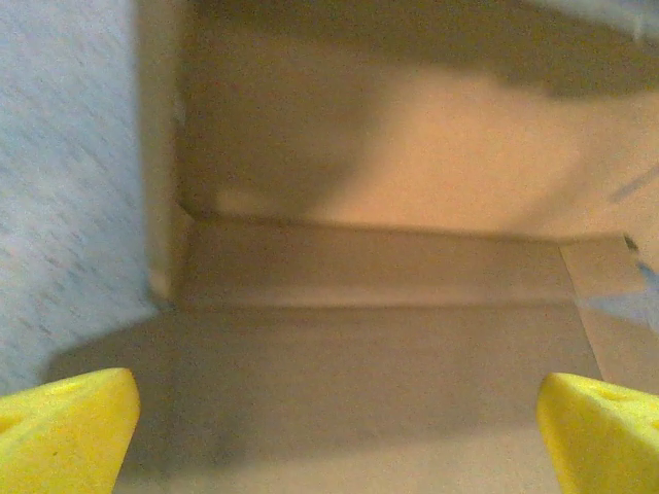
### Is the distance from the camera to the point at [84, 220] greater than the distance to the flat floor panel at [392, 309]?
no

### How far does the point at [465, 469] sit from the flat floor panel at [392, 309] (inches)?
3.6 inches

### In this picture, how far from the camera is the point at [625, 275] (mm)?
317 millimetres

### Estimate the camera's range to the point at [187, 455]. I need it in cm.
16.8 centimetres

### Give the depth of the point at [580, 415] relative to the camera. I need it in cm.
7.7 centimetres

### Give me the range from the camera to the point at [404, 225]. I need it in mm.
253 millimetres

